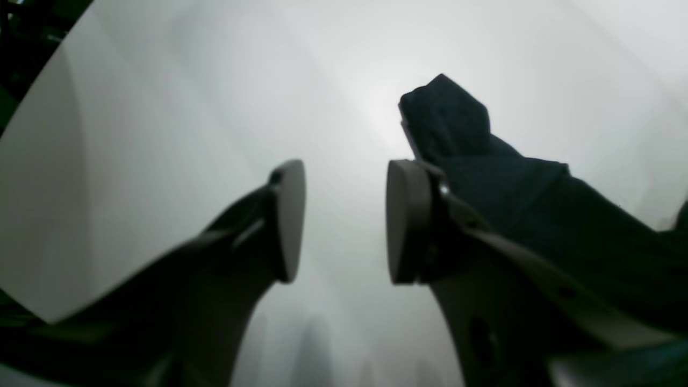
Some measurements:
1. Say which is more distant from the camera: the surface at column 454, row 285 or the surface at column 586, row 278.
A) the surface at column 454, row 285
B) the surface at column 586, row 278
B
2. If I'm looking through this camera, how far away is the surface at column 256, row 123?
A) 24.2 centimeters
B) 16.3 centimeters
A
3. Guess how far the surface at column 194, row 82 is from the lens.
A) 46.5 centimeters
B) 25.0 centimeters
B
4. Is the surface at column 320, row 357 more in the foreground than the surface at column 630, row 181?
A) No
B) Yes
B
